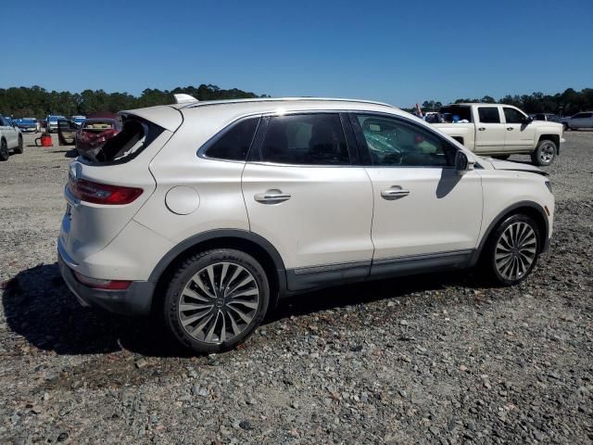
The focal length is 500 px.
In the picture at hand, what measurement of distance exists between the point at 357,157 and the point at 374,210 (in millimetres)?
446

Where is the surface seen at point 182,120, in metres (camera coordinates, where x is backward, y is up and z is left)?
(-3.53, 0.72, 0.79)

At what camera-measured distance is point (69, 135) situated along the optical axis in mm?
25344

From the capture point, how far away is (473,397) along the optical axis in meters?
3.10

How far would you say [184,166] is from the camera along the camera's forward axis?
3367 mm

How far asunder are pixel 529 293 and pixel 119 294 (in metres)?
3.68

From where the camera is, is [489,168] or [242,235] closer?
[242,235]

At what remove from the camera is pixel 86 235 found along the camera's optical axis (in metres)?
3.30

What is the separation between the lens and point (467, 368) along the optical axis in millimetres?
3426

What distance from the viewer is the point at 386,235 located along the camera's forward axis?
4078 mm

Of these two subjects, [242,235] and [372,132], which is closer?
[242,235]

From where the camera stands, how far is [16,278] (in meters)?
5.05

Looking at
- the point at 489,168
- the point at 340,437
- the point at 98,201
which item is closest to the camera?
the point at 340,437

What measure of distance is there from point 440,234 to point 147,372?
8.50 ft

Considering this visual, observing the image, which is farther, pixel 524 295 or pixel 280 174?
pixel 524 295

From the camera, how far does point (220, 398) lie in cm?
308

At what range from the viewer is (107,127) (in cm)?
1698

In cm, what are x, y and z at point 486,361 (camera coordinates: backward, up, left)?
(-353, -97, -133)

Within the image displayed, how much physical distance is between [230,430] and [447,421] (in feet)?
4.02

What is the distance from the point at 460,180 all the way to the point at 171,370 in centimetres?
281

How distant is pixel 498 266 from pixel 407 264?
1.09 meters

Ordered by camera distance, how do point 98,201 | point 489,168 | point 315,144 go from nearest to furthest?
point 98,201
point 315,144
point 489,168

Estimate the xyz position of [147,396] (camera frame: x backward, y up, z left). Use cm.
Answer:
(-308, -106, 91)
